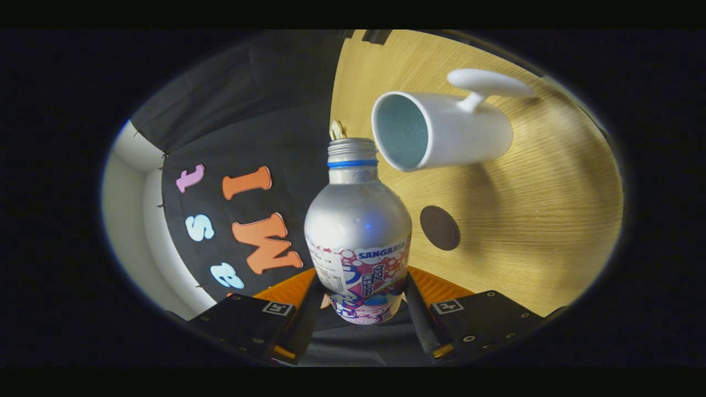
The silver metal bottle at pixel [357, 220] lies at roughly 9 centimetres from the camera.
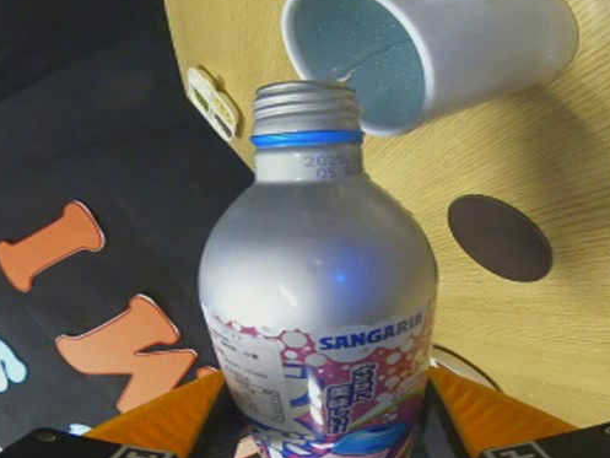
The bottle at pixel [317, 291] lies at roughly 8 centimetres from the camera.
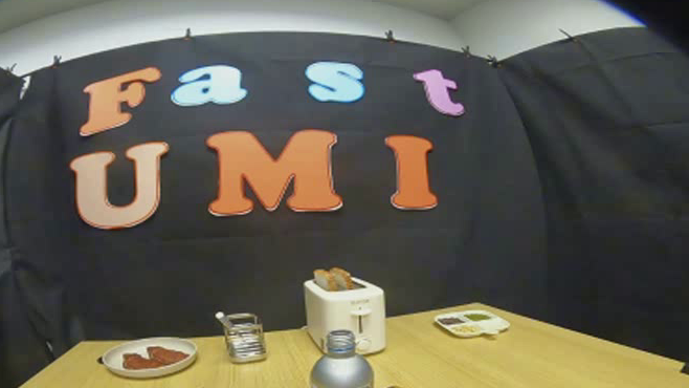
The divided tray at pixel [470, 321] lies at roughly 74 centimetres from the camera.
